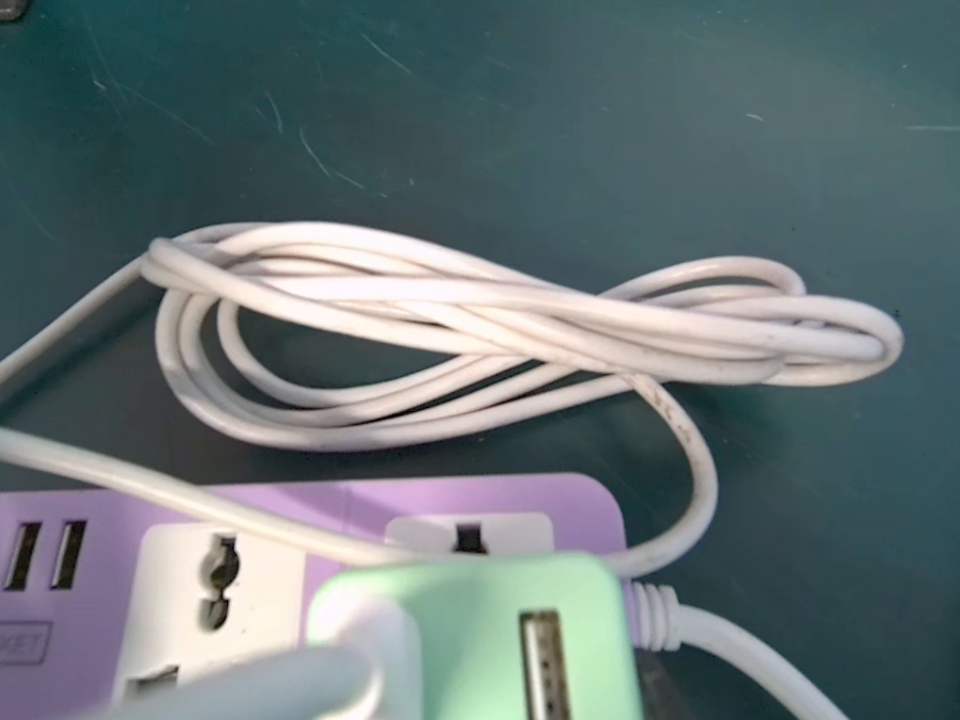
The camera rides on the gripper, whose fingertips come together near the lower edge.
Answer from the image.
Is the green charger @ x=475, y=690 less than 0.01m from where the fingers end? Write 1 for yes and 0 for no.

0

